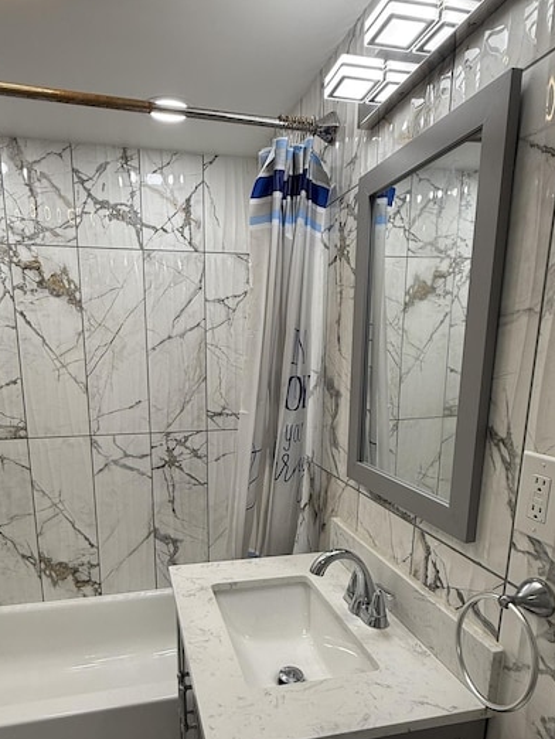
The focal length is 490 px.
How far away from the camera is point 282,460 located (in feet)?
5.47

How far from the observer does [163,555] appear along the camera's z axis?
229 cm

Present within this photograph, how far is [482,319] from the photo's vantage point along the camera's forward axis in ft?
3.14

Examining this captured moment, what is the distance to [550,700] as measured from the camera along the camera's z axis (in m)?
0.76

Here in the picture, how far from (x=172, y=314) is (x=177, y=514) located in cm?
95

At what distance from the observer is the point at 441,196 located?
1.15 m

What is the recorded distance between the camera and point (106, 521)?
2.20 m

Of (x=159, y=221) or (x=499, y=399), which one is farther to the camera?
(x=159, y=221)

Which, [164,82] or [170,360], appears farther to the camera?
[170,360]

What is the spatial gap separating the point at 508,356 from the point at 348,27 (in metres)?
1.08

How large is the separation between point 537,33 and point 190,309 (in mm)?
1625

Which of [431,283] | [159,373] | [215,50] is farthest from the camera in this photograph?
[159,373]

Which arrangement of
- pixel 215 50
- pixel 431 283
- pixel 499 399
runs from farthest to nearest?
pixel 215 50, pixel 431 283, pixel 499 399

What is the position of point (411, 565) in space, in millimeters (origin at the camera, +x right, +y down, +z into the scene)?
(318, 478, 1155)

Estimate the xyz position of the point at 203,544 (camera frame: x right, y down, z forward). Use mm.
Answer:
(-379, 894, 2356)

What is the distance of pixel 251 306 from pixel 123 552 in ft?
4.53

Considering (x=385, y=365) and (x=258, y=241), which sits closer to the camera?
(x=385, y=365)

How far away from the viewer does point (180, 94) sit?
6.18 feet

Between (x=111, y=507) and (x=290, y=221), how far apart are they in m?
1.48

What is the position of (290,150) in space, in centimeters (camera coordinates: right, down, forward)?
(3, -64, 167)

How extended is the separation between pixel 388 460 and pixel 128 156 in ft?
5.76

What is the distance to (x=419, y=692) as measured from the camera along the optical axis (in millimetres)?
877

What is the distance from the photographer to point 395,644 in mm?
1041
